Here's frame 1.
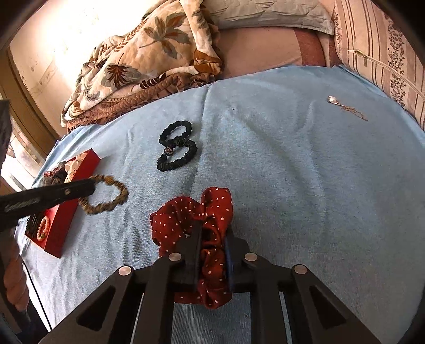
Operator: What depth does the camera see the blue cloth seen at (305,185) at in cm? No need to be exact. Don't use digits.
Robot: fourteen centimetres
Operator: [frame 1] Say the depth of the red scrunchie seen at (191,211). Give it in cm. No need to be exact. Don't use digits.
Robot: thirteen centimetres
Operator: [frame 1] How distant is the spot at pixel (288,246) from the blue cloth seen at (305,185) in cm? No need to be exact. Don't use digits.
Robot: six centimetres
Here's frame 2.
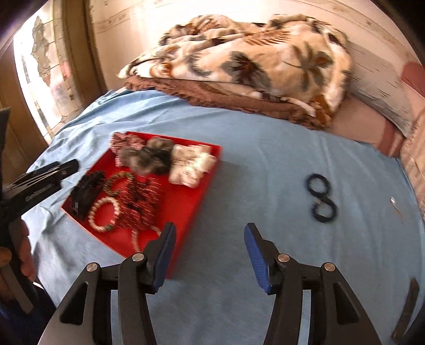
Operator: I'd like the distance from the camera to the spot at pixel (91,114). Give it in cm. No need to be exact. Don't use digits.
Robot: fifty centimetres
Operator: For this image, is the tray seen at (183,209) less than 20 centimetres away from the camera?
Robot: no
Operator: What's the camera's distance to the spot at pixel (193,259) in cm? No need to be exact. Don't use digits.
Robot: twenty centimetres
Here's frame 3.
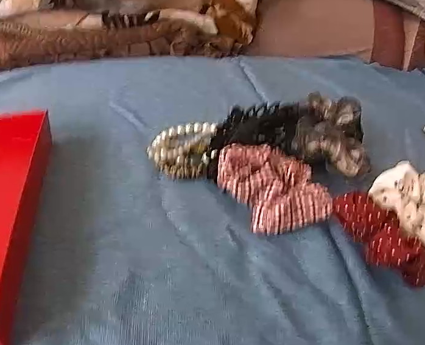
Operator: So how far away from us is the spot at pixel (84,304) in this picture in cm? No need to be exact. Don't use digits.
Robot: twenty-one centimetres
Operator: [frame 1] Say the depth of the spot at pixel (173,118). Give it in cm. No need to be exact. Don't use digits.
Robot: thirty centimetres
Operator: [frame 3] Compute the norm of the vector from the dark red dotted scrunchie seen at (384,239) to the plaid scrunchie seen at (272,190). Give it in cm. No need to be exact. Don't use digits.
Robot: nine centimetres
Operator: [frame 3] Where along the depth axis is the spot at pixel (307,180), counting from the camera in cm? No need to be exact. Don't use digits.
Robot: thirty centimetres
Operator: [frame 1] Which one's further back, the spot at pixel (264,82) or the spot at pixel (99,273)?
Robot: the spot at pixel (264,82)
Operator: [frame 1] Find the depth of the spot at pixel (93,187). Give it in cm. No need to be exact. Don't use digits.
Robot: fifteen centimetres
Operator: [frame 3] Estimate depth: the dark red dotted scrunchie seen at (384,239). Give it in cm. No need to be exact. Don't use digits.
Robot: twenty-four centimetres
